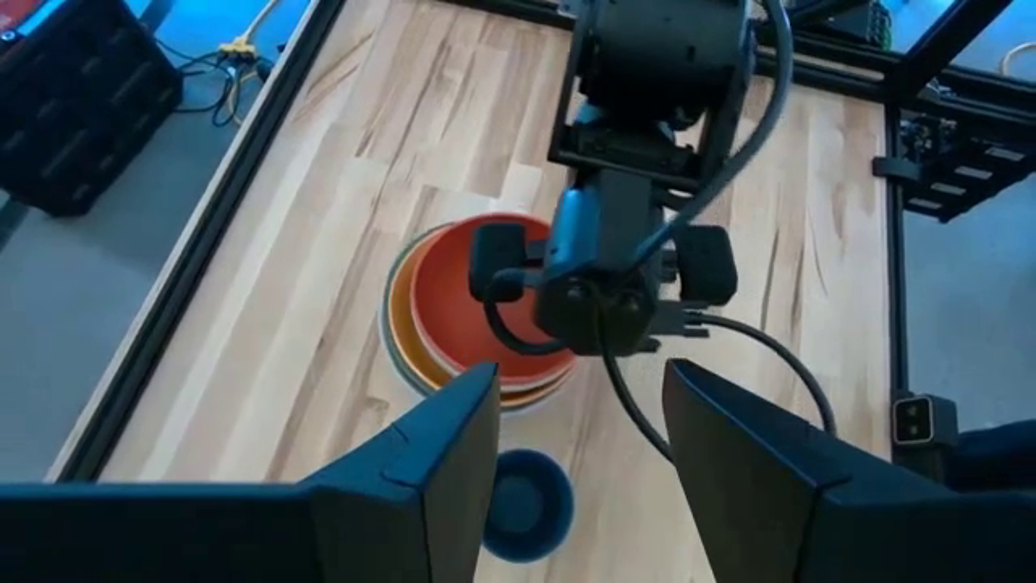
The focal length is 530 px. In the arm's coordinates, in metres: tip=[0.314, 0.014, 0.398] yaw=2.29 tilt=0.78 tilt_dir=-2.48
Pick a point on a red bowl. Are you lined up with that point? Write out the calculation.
Red bowl: at (449, 308)
Going straight down, the gripper lands at: (516, 494)
Gap right in the image ~ -0.055 m
Gap up in the image ~ 0.135 m
Image right, in the arm's axes = (cos(yaw), sin(yaw)) = (cos(2.29), sin(2.29)) = (-0.659, 0.752)
Image up, in the arm's axes = (-sin(yaw), cos(yaw)) = (-0.752, -0.659)
Move = gap right * image right + gap up * image up = -0.055 * (-0.659, 0.752) + 0.135 * (-0.752, -0.659) = (-0.065, -0.130) m
New position = tip + move = (0.314, 0.014) + (-0.065, -0.130) = (0.249, -0.116) m
Length of the move = sqrt((-0.065)**2 + (-0.130)**2) = 0.145 m
Lined up (within 0.02 m)? 0.145 >= 0.02, so no
